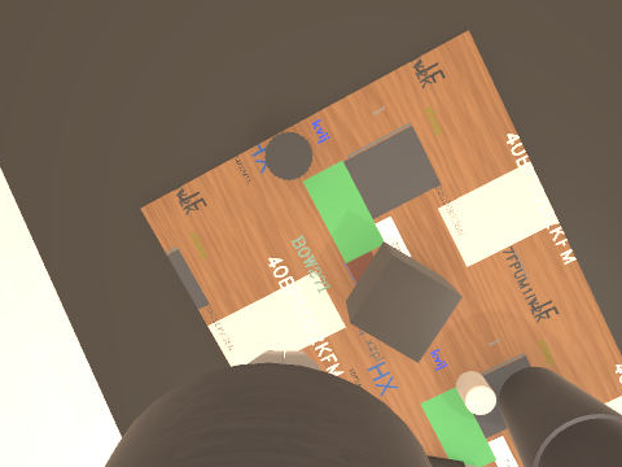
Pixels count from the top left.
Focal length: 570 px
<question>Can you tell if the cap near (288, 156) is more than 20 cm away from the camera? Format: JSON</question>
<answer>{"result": true}</answer>
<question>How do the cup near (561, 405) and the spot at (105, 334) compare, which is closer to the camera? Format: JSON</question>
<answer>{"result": "cup near (561, 405)"}</answer>
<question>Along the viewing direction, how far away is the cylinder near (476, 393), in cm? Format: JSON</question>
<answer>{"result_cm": 43.9}</answer>
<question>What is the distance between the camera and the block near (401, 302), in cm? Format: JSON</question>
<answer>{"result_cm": 40.0}</answer>
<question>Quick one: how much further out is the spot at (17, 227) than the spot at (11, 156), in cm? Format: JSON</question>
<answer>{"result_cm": 72.6}</answer>
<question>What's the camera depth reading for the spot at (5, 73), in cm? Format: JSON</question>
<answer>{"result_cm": 43.6}</answer>
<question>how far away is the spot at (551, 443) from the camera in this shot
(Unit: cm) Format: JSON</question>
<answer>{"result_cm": 45.4}</answer>
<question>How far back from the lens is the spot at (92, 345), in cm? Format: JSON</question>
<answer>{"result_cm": 47.0}</answer>
